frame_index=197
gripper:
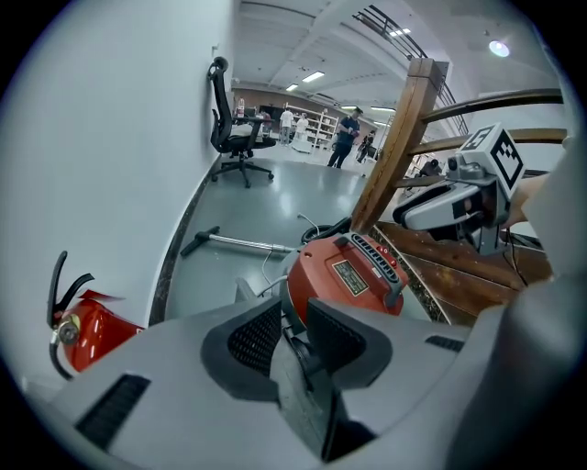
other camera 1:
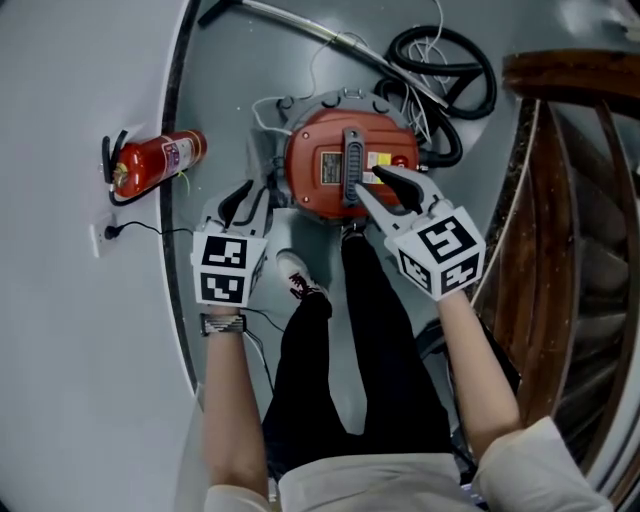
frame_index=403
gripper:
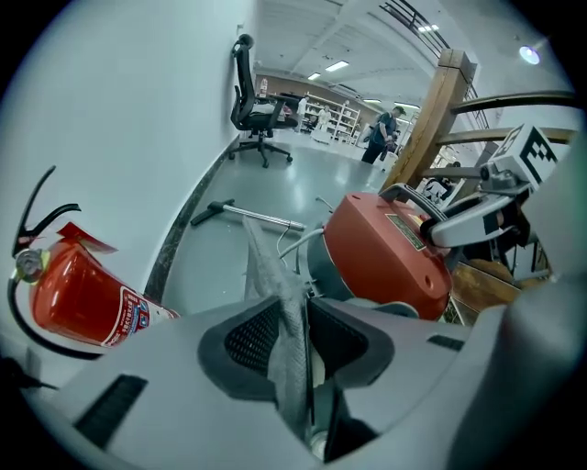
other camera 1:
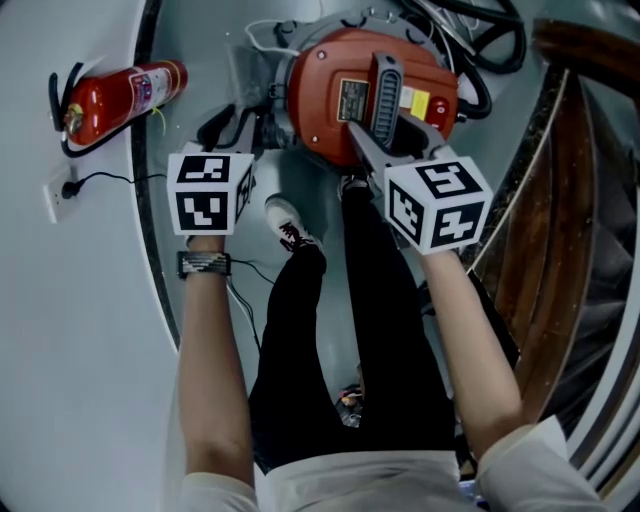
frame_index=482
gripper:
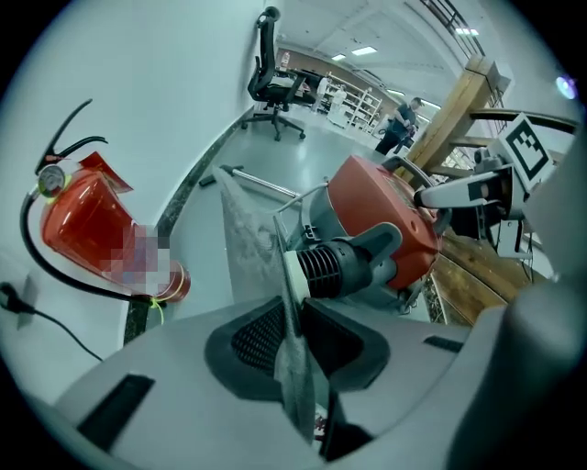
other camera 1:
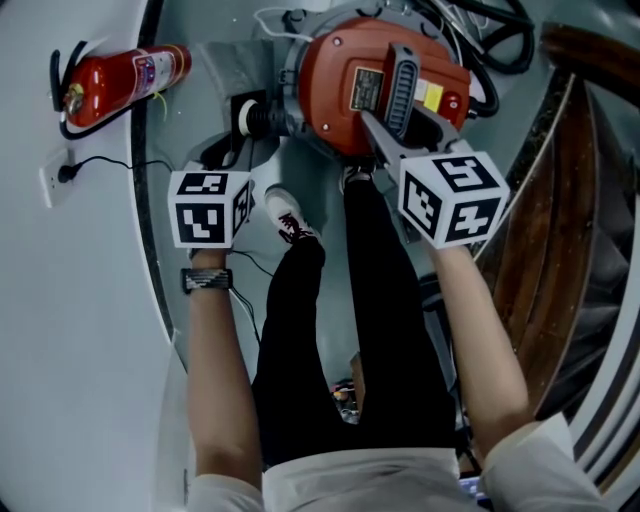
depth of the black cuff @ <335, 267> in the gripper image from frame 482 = 115 mm
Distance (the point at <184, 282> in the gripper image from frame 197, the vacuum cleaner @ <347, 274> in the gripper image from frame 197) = 665 mm
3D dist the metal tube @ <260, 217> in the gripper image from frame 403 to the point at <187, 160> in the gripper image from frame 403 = 465 mm
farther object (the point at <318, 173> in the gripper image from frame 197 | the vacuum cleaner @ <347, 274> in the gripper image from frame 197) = the point at <318, 173> in the gripper image from frame 197
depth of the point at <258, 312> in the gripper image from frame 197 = 70 mm
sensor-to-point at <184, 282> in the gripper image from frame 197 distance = 505 mm
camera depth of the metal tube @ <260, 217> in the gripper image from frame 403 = 634 mm
